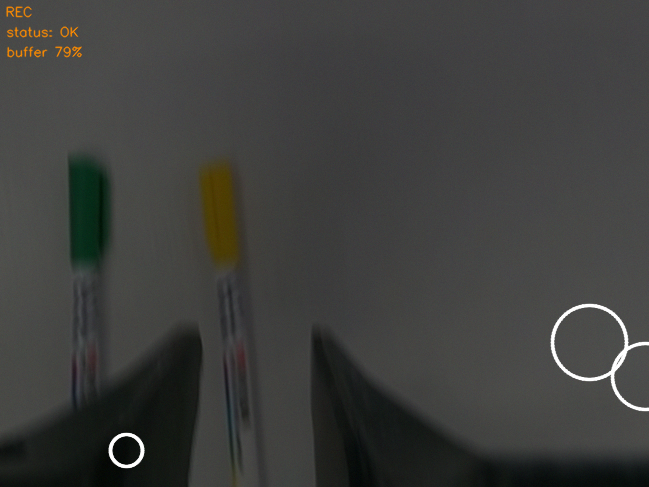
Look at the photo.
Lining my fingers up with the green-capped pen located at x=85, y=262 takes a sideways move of 7.6 cm left.
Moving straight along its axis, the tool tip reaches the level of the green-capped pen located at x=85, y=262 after 6.5 cm.
